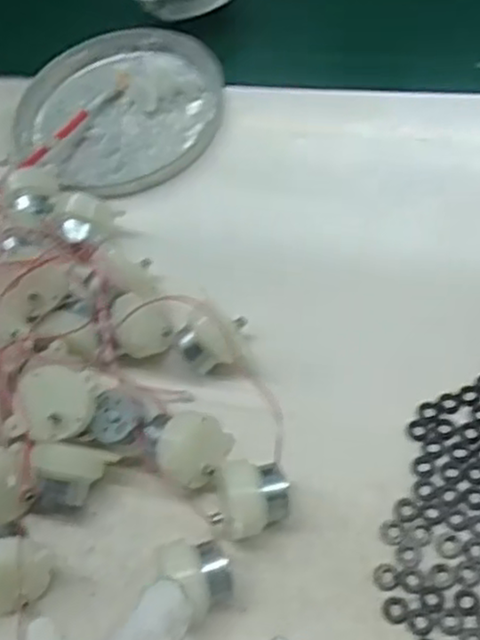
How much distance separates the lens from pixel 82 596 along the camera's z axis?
0.292 meters

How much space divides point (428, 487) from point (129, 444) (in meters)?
0.132

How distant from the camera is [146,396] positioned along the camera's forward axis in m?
0.313

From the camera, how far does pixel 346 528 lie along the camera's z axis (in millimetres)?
291

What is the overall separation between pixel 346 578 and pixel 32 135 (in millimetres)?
332

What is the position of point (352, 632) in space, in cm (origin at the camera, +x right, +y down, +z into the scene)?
(4.4, 12.3, 26.6)

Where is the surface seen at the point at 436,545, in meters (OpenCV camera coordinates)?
(0.081, 0.093, 0.280)

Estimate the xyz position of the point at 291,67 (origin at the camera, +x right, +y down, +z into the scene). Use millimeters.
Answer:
(73, -354, 996)

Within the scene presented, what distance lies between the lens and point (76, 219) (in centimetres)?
38.2

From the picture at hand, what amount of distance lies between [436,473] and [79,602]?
16.1 centimetres

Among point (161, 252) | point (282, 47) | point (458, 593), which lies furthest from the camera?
point (282, 47)

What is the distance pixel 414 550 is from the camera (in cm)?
28.0

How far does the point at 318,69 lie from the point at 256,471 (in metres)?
0.844

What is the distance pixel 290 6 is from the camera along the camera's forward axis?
38.07 inches

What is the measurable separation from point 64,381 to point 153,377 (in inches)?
2.07

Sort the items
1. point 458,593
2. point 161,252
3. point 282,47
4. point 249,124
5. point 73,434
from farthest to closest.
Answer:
point 282,47 → point 249,124 → point 161,252 → point 73,434 → point 458,593

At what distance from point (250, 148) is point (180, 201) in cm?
5.6

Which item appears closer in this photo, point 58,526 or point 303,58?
point 58,526

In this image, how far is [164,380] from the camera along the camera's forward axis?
342mm

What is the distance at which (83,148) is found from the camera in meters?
0.441

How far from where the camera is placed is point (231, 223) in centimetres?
38.9

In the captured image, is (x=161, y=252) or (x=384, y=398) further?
(x=161, y=252)
